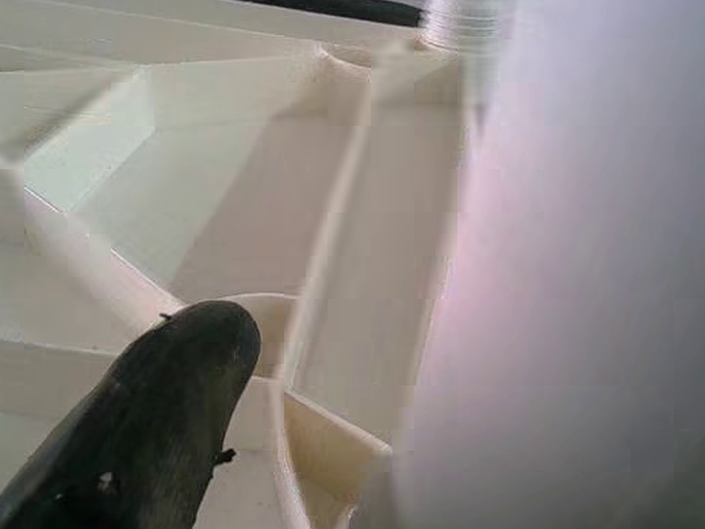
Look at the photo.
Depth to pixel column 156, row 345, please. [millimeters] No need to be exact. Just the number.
77
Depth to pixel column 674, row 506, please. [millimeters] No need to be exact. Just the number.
74
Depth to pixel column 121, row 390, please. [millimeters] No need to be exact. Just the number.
68
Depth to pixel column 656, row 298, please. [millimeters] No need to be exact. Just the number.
88
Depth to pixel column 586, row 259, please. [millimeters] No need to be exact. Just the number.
102
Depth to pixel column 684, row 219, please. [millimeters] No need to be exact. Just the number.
91
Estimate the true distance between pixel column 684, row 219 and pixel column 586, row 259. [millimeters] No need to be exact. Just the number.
18
